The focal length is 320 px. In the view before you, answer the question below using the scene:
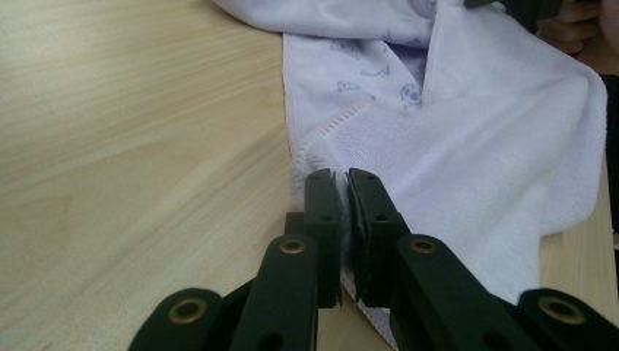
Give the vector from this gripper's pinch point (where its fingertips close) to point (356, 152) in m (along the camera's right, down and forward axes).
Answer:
(0.015, -0.019, 0.049)

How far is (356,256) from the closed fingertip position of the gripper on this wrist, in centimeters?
3.1

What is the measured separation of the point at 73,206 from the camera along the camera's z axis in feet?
0.411

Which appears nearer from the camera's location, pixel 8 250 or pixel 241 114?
pixel 8 250

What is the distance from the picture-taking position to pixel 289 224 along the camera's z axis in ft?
0.284

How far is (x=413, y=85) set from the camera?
234mm

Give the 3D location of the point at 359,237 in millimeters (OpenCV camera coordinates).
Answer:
(13, 16, 82)

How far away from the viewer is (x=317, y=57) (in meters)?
0.234

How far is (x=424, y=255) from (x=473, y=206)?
9.5 cm

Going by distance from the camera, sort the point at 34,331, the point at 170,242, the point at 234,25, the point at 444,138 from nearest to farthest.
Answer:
the point at 34,331
the point at 170,242
the point at 444,138
the point at 234,25

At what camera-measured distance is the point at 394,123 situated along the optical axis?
0.597 ft

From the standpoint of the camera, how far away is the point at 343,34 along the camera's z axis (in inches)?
9.55

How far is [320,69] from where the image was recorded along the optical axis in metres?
0.226

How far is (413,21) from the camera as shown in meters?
0.254

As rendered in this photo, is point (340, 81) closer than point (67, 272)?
No

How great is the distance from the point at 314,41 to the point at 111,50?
0.138 meters

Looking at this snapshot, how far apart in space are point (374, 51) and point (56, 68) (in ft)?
0.666

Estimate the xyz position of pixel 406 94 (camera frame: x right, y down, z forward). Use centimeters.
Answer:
(7.0, -5.8, 22.7)

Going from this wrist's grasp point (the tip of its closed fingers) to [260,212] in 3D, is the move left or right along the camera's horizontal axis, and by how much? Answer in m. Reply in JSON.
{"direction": "left", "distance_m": 0.034}

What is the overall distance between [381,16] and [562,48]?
0.207 m

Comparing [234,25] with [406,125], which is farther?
[234,25]

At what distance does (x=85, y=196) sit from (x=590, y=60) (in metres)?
0.431

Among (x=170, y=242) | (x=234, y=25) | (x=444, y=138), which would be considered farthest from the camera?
(x=234, y=25)

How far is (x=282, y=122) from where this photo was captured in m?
0.197

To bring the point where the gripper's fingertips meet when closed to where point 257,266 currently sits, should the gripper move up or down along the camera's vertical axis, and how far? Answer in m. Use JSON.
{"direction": "down", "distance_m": 0.033}

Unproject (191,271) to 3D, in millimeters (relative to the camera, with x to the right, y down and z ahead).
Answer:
(-48, 39, 129)

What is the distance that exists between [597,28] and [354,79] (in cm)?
25.8
